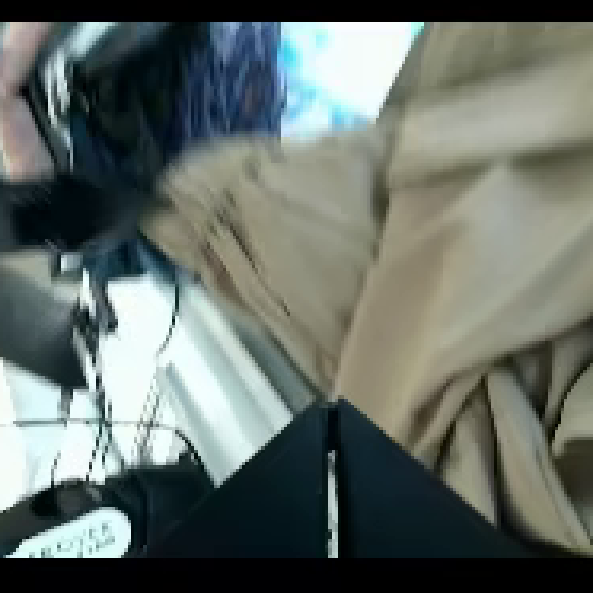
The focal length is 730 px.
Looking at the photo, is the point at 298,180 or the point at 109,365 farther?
the point at 109,365

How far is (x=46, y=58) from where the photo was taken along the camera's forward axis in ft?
2.463

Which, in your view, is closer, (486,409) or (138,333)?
(486,409)

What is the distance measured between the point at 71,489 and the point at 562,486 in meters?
0.409

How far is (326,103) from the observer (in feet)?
1.870

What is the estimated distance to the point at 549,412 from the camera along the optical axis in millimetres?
402

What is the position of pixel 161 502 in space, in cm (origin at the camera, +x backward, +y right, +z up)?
(-62.6, -11.8, -18.0)

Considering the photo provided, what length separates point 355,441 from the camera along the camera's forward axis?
139mm

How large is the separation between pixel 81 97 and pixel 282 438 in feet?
2.269

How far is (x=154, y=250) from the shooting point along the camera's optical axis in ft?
2.793

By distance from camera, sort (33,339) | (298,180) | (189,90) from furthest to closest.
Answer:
(33,339), (189,90), (298,180)

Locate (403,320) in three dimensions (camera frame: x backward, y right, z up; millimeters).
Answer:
(-484, 70, -16)

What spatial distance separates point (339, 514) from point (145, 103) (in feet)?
2.290

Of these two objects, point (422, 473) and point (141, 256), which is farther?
point (141, 256)

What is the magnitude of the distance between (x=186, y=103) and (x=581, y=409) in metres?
0.528

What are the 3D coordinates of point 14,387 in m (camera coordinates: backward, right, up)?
(-1.871, -0.742, -0.239)

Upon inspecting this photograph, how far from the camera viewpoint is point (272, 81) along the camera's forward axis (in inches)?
25.00

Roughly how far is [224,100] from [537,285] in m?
0.402

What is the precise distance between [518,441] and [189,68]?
1.707 ft

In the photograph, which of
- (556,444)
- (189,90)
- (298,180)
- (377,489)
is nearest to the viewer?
(377,489)

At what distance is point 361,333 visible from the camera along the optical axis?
1.676ft

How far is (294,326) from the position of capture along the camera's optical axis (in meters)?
0.578

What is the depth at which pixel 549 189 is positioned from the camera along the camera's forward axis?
0.408 m
